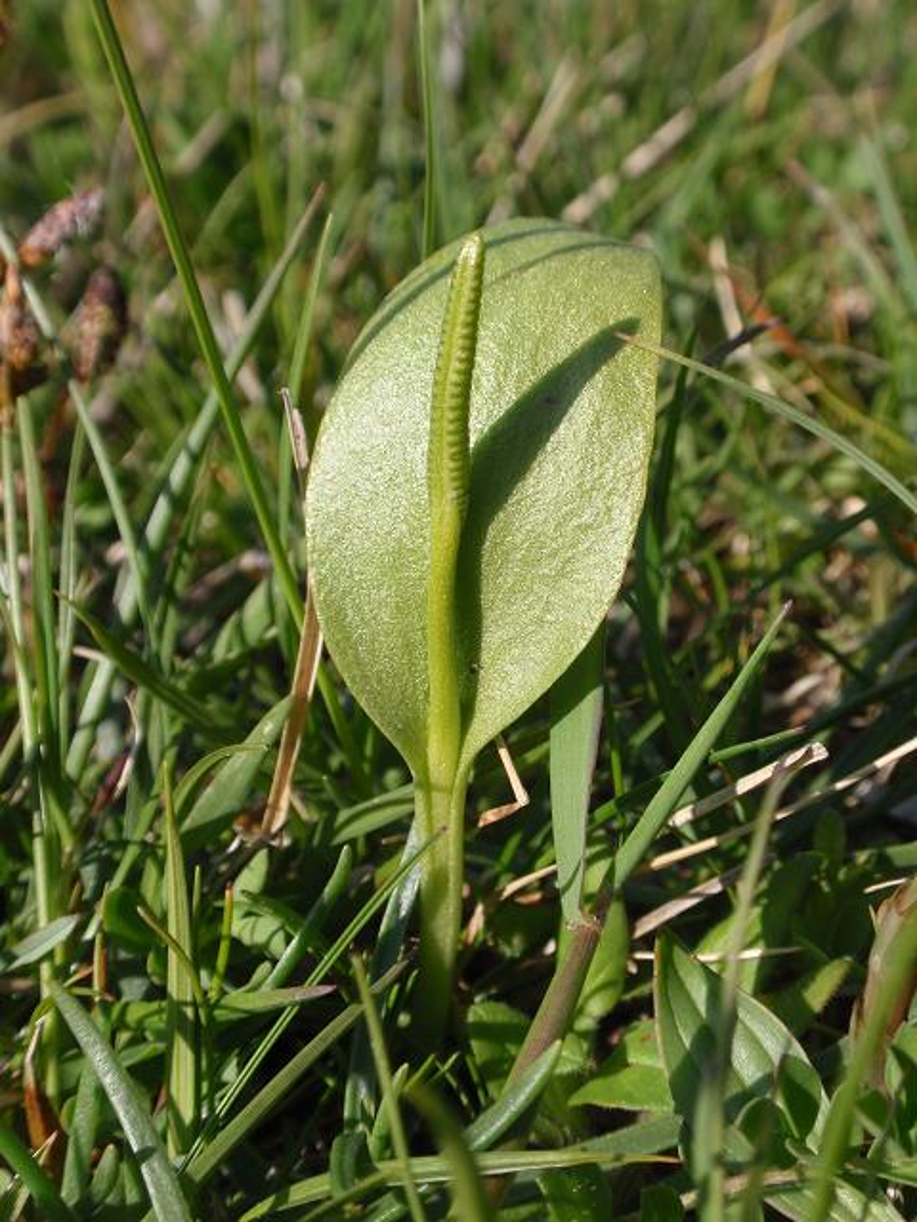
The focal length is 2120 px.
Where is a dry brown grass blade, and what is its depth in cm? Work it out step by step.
Location: (302, 665)
Opposite edges: (276, 837), (287, 390)
Size in the image = √((287 − 276)² + (837 − 390)²) = 447 px
Real size ≈ 5.3 cm
Depth = focal length × real size / size in the image = 2120 × 5.3 / 447 = 25.1 cm
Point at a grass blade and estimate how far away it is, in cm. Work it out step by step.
Location: (176, 491)
Opposite edges: (67, 766), (319, 188)
Size in the image = √((319 − 67)² + (766 − 188)²) = 631 px
Real size ≈ 8.1 cm
Depth = focal length × real size / size in the image = 2120 × 8.1 / 631 = 27.2 cm
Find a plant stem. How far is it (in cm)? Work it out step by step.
Location: (444, 640)
Opposite edges: (432, 1041), (472, 239)
Size in the image = √((472 − 432)² + (1041 − 239)²) = 803 px
Real size ≈ 8.4 cm
Depth = focal length × real size / size in the image = 2120 × 8.4 / 803 = 22.2 cm
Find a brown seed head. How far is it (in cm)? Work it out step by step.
Location: (98, 325)
Opposite edges: (85, 380), (109, 268)
Size in the image = √((109 − 85)² + (380 − 268)²) = 115 px
Real size ≈ 1.6 cm
Depth = focal length × real size / size in the image = 2120 × 1.6 / 115 = 29.5 cm
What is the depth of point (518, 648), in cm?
22.6
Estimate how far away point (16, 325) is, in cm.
27.3
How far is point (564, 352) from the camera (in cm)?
22.4
